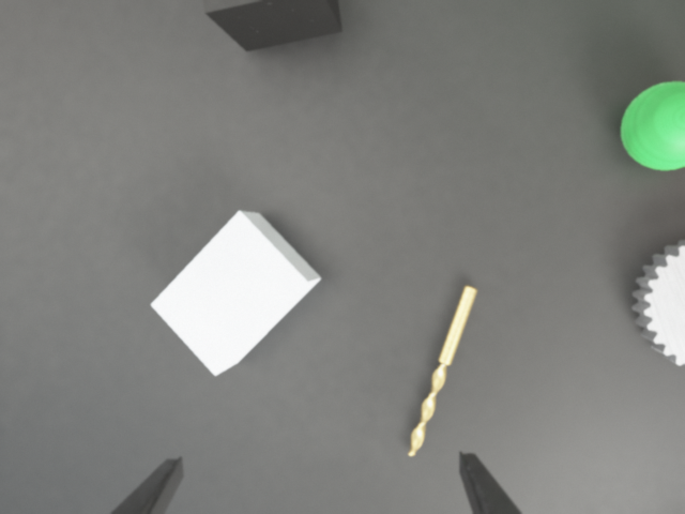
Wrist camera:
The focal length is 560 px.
Prompt: Would you say the block at (234, 290) or the ball at (656, 126) is farther from the camera?
Response: block

Prompt: Give me the range from the camera to the spot at pixel (282, 51). Report lengths in inches.
Response: 9.2

Prompt: If I drew a straight line from the ball at (656, 126) to the block at (234, 290), how long would it be? Report lengths in inches.
Response: 6.2

Prompt: Distance of the spot at pixel (546, 85) from the lens? Report lengths in inches.
Response: 8.5

